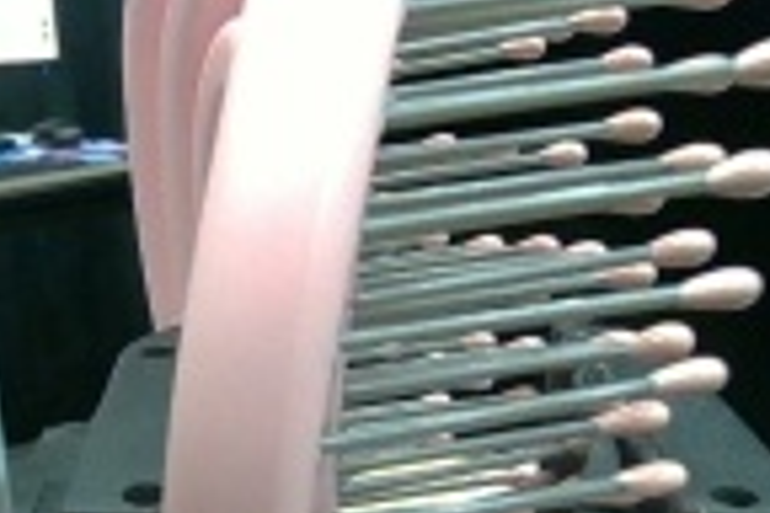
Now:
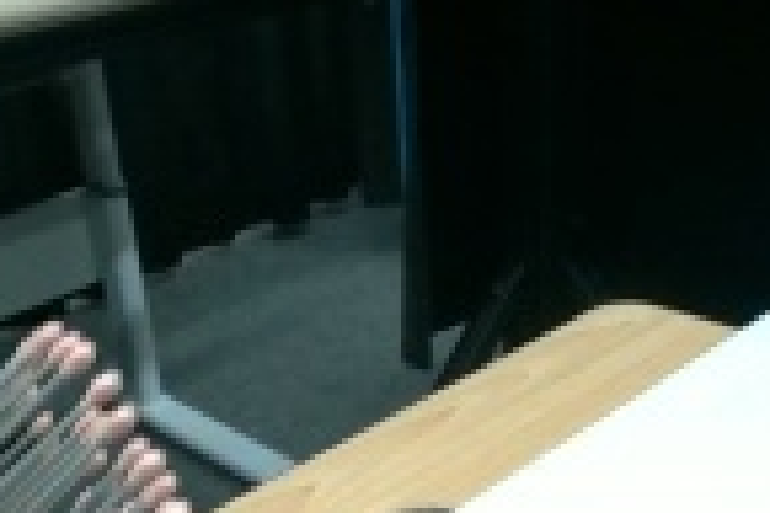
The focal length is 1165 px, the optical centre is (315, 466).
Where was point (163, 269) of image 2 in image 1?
[23, 443]
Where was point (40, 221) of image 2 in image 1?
out of view
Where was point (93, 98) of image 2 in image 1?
out of view
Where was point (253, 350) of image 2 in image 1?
out of view
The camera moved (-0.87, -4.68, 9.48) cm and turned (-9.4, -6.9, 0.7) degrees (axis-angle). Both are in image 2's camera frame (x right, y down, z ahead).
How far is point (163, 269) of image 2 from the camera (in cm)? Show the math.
Same point in image 1: (23, 443)
Lens distortion: small
Corrected for the turn = (23, 443) rotated by (9.4, 6.9, -0.7) degrees = (164, 255)
Parallax in y = 255 − 269 = -14 px
Pixels from centre = 255 − 466 = -211 px
Depth = (focal length × move down − pixels from centre × move ahead) ÷ parallax = (1165 × (-4.68) − (-211) × 9.48) ÷ (-14) = (-5452.2 − (-2000.28)) ÷ (-14) = -3451.92 ÷ (-14) = 246.6 cm
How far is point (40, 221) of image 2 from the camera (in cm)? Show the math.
Same point in image 1: out of view, so can't triangulate
Estimated depth ≈ 178.0 cm
